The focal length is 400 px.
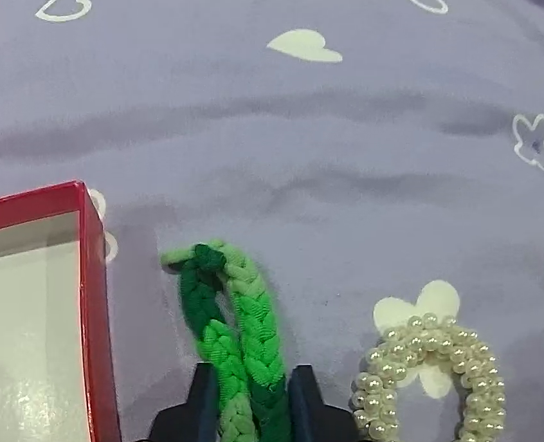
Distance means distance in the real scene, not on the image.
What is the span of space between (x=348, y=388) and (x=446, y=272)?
6.0cm

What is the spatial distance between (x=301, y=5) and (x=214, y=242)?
0.521 ft

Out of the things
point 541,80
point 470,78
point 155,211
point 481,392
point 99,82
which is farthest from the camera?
point 541,80

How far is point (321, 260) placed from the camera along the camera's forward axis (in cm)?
14.1

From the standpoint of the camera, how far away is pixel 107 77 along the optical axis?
172 millimetres

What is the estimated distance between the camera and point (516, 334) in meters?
0.134

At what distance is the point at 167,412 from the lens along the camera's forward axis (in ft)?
0.287

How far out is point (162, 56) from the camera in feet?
0.588

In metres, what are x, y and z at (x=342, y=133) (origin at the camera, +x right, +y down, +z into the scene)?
(0.031, -0.038, 0.169)

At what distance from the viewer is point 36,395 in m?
0.107

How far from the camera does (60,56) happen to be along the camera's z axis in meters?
0.176

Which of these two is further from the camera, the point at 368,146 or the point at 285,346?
the point at 368,146

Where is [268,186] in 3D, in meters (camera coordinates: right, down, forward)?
(-0.001, -0.013, 0.153)

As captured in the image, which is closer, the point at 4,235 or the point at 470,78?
the point at 4,235

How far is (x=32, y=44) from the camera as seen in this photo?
178 mm

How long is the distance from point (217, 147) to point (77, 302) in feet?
0.267

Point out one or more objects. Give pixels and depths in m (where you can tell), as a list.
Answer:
- pearl bracelet (433, 401)
- green braided bracelet (236, 336)
- red box (92, 303): 0.108 m

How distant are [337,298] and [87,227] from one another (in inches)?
3.44
